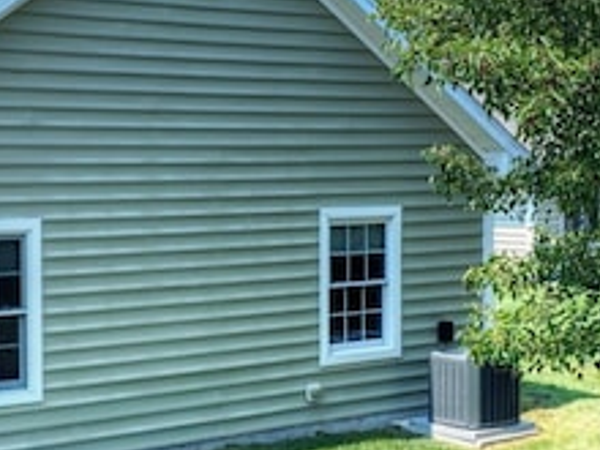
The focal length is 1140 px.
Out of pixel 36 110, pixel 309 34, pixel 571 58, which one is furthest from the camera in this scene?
pixel 309 34

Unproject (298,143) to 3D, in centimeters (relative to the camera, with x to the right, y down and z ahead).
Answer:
(-3, -77, 1084)

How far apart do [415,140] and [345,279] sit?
1.62 metres

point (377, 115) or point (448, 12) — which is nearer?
point (448, 12)

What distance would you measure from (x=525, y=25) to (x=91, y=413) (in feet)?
15.8

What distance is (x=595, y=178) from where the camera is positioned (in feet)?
23.3

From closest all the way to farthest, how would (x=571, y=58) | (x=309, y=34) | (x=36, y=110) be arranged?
(x=571, y=58) < (x=36, y=110) < (x=309, y=34)

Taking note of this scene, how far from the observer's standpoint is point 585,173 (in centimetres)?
702

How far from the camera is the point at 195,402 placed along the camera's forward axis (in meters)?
10.3

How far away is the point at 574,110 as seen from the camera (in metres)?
7.08

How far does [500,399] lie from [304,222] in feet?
8.21

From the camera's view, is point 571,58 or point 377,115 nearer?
point 571,58

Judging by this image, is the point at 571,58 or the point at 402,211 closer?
the point at 571,58

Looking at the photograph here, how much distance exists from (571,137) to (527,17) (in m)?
0.80

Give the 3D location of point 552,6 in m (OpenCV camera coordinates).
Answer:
(1.53, -1.35, 7.27)

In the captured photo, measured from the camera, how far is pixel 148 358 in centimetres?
994

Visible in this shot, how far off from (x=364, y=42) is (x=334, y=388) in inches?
133

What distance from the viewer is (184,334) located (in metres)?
10.2

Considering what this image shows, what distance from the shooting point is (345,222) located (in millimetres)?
11270

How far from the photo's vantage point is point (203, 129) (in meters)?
10.2

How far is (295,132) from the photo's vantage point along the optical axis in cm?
1081

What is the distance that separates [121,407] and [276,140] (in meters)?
2.86

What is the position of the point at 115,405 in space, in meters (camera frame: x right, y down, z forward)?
(-1.59, 1.56, 9.75)
